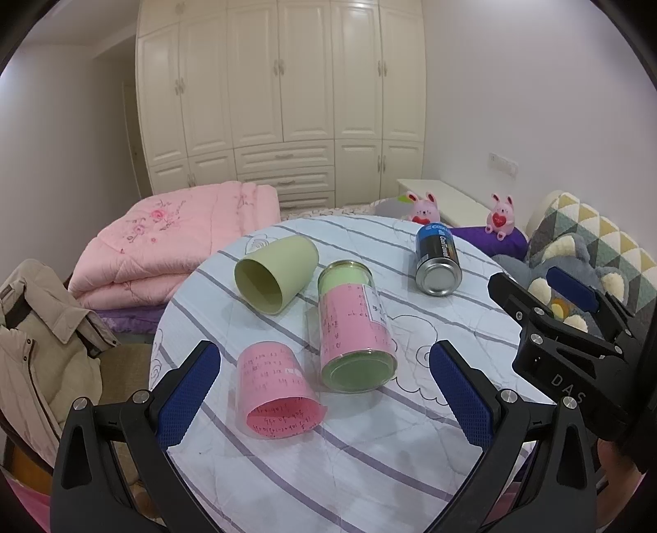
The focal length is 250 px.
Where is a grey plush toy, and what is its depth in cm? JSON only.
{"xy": [534, 280], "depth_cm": 59.5}
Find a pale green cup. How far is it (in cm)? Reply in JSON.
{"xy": [274, 272], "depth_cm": 27.5}
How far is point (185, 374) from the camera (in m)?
0.08
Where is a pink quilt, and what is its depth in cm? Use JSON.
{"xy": [138, 261], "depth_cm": 72.0}
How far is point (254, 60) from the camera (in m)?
1.35
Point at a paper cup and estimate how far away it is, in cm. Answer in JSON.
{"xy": [263, 365], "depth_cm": 18.5}
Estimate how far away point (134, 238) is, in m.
0.81
